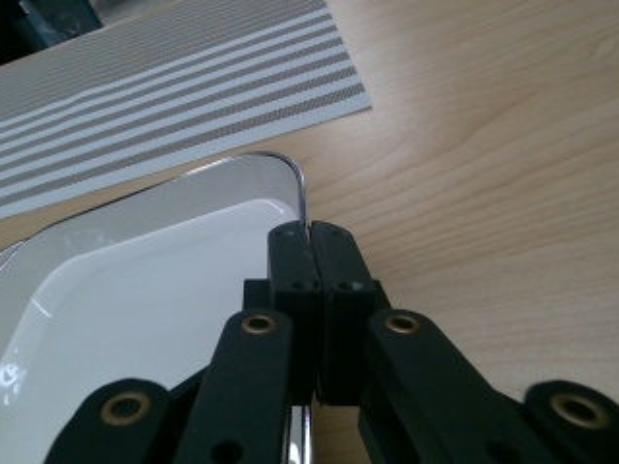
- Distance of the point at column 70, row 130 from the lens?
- 312 millimeters
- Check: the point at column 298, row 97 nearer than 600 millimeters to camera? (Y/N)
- Y
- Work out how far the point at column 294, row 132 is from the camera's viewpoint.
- 237 millimeters
